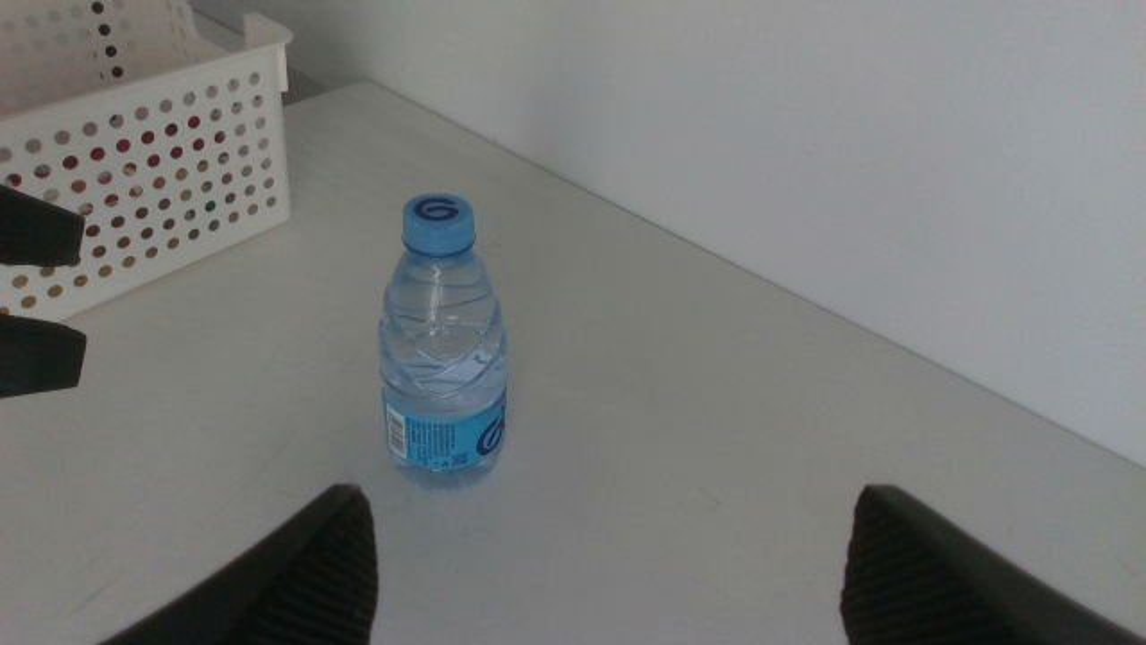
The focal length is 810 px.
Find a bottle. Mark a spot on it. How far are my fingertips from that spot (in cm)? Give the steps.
Where the fingertips would meet: at (611, 544), depth: about 11.9 cm
Bottle: at (443, 359), depth: about 36.8 cm
Forward = object depth - fingertip depth = 36.8 - 11.9 = 24.9 cm
Right of the fingertips: about -6.1 cm
Down from the fingertips: about -1.7 cm
Total distance = sqrt(forward^2 + right^2 + down^2) = sqrt(24.9^2 + (-6.1)^2 + (-1.7)^2) = 25.7 cm
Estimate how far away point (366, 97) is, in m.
0.82
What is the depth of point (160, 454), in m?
0.44
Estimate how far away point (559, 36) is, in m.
0.63
